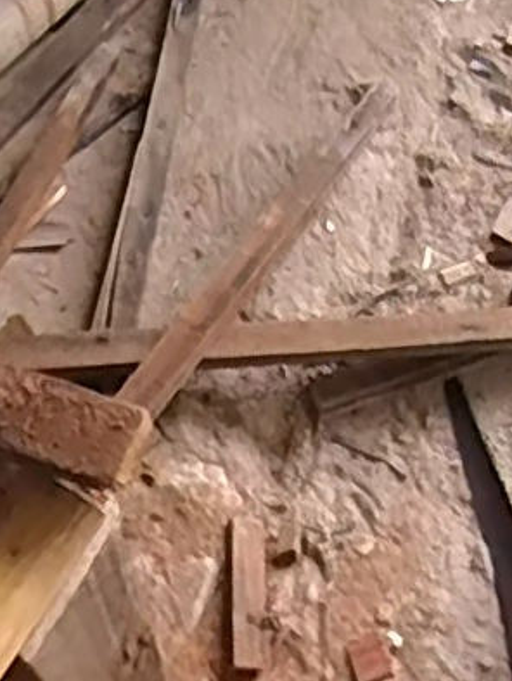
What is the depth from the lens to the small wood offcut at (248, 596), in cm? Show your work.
Edges: (248, 519), (248, 673)
Real span parallel to the image plane ≈ 11.8 cm
Apparent span = 673 − 519 = 154 px
Focal length ≈ 980 px
Distance from the camera = focal length × real span ÷ apparent span = 980 × 11.8 ÷ 154 = 75.1 cm
